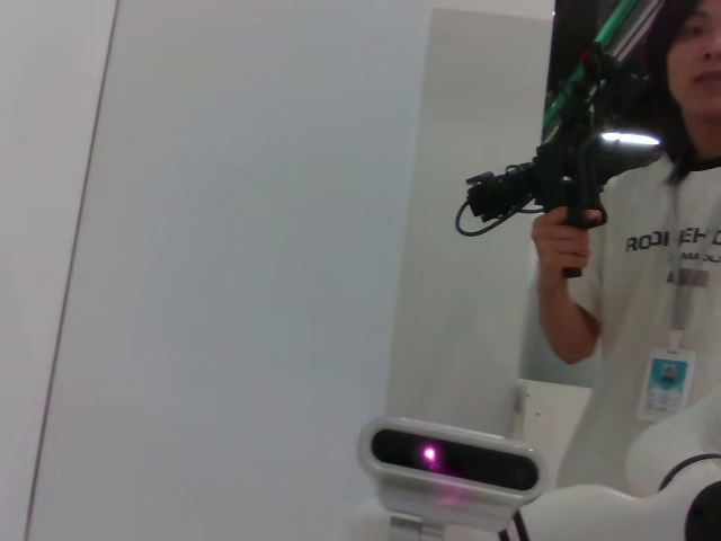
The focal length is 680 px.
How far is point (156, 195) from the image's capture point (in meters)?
0.815

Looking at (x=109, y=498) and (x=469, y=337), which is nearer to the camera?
(x=109, y=498)

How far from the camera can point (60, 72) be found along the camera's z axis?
0.738 meters

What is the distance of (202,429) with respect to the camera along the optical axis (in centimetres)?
77.2

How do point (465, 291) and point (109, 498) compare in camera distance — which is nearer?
point (109, 498)

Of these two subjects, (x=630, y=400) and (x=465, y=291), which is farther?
(x=465, y=291)

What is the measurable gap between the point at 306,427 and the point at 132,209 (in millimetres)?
327

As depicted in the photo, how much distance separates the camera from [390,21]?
85.5 cm

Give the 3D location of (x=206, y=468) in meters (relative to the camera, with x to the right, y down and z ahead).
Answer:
(-0.162, 0.216, 0.765)

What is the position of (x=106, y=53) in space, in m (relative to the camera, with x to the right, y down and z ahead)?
(-0.298, -0.266, 0.837)

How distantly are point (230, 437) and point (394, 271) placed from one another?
266 mm

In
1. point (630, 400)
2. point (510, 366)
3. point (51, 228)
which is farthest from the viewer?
point (510, 366)

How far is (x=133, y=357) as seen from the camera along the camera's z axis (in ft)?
2.572

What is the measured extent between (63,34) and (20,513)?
1.681 ft

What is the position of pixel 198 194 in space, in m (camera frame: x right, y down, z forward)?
(-0.183, -0.094, 0.816)

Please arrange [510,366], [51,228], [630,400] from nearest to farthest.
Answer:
1. [51,228]
2. [630,400]
3. [510,366]

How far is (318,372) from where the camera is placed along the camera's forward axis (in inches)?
30.84

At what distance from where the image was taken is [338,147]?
2.719 feet

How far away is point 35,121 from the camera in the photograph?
0.699 metres

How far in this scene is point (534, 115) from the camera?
183.5 cm

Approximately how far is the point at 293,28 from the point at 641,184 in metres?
0.567

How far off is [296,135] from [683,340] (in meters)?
0.595

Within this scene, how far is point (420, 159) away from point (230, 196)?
1.102m
